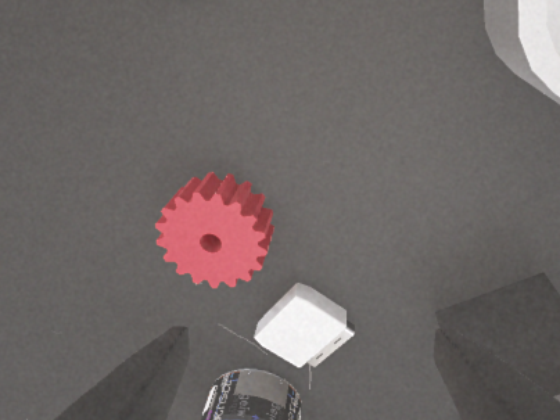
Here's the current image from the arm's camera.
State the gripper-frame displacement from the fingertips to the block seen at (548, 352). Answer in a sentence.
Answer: For the jaws to reach the block seen at (548, 352), they need to travel 8.6 cm right, 2.2 cm down and 2.9 cm forward.
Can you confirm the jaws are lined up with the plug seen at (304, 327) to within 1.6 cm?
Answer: no
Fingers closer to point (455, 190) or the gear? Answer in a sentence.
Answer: Between the gear and point (455, 190), the end effector is closest to the gear.
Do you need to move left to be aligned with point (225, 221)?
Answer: yes
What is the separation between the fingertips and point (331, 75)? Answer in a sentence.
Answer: Right now, point (331, 75) is 9.2 cm from the gripper tips.
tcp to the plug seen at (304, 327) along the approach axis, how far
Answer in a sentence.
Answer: Along the gripper's pointing direction, the plug seen at (304, 327) lies ahead of the fingertips by 7.1 cm.
